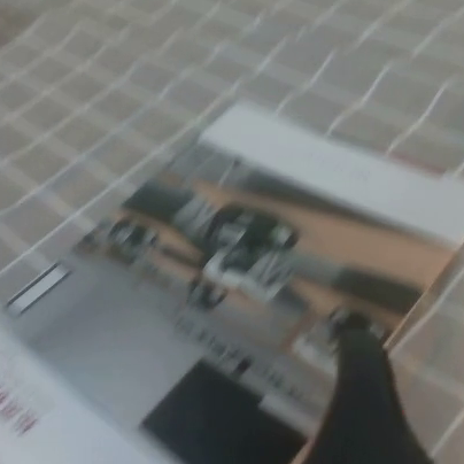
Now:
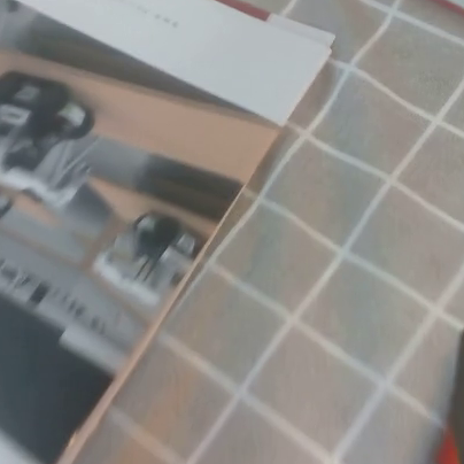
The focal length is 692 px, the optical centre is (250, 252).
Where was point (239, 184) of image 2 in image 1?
[421, 289]
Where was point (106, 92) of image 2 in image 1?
[307, 220]
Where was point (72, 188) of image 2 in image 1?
[278, 286]
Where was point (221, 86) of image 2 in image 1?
[405, 219]
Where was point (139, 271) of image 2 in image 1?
[332, 353]
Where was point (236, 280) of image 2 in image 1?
[419, 366]
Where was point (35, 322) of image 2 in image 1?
[237, 389]
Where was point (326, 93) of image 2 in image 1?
out of view
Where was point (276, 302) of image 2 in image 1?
[457, 386]
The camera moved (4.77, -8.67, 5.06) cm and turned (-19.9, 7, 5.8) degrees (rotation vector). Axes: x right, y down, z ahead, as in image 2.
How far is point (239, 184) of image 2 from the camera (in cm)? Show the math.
Match in image 1: (421, 289)
Lens distortion: small
Without the rotation = (421, 289) rotated by (19.9, -7, -5.8) degrees = (329, 31)
Shift in y = 31 − 184 = -153 px
Pixels from centre = 31 − 252 = -221 px
Depth = (focal length × move down − pixels from centre × move ahead) ÷ shift = (692 × (-8.67) − (-221) × 5.06) ÷ (-153) = (-5999.64 − (-1118.26)) ÷ (-153) = -4881.38 ÷ (-153) = 31.9 cm
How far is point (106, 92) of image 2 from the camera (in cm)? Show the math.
Match in image 1: (307, 220)
Lens distortion: small
Without the rotation = (307, 220) rotated by (19.9, -7, -5.8) degrees = (206, -37)
Shift in y = -37 − 92 = -129 px
Pixels from centre = -37 − 252 = -289 px
Depth = (focal length × move down − pixels from centre × move ahead) ÷ shift = (692 × (-8.67) − (-289) × 5.06) ÷ (-129) = (-5999.64 − (-1462.34)) ÷ (-129) = -4537.3 ÷ (-129) = 35.2 cm
